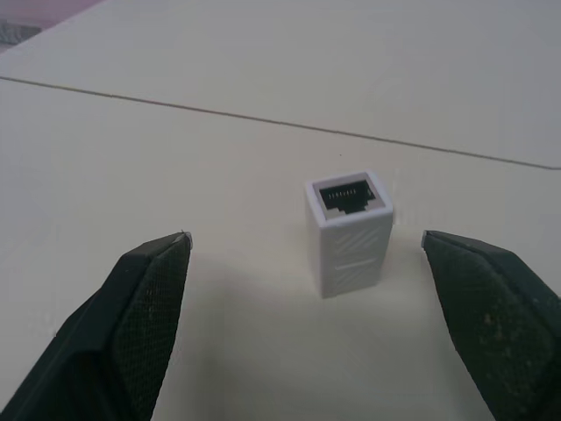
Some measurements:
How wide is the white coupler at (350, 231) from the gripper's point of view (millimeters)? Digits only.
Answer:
21
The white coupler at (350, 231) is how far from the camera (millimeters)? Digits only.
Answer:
92
